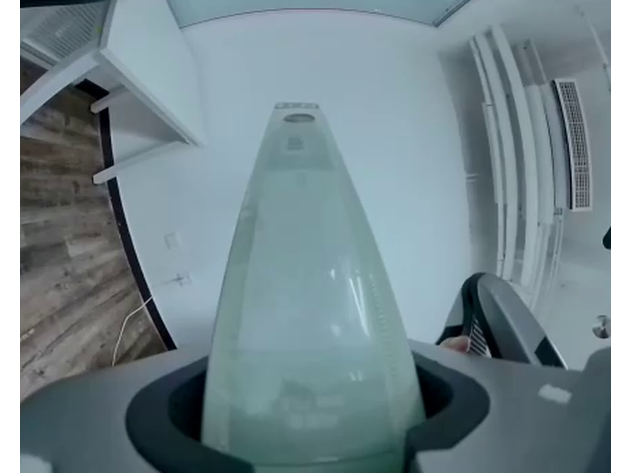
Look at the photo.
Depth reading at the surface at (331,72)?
From the viewpoint of this photo, the surface at (331,72) is 110.1 centimetres away.

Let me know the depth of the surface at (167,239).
The camera's distance to the surface at (167,239) comes out to 108.3 centimetres.

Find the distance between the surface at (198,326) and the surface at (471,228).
The distance separating the surface at (198,326) and the surface at (471,228) is roughly 226.7 centimetres.

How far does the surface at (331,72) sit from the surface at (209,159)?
Going straight from the surface at (209,159) to the surface at (331,72) covers 92.8 centimetres.

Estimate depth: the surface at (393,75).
The depth of the surface at (393,75) is 117.6 centimetres.

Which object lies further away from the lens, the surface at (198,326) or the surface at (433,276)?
As for the surface at (198,326) and the surface at (433,276), the farther away is the surface at (433,276).

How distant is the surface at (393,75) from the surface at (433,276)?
The Euclidean distance from the surface at (433,276) to the surface at (393,75) measures 155.6 centimetres.

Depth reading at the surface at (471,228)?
The z-distance from the camera to the surface at (471,228) is 151.5 centimetres.

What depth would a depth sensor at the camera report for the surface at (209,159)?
The distance between the lens and the surface at (209,159) is 106.0 centimetres.

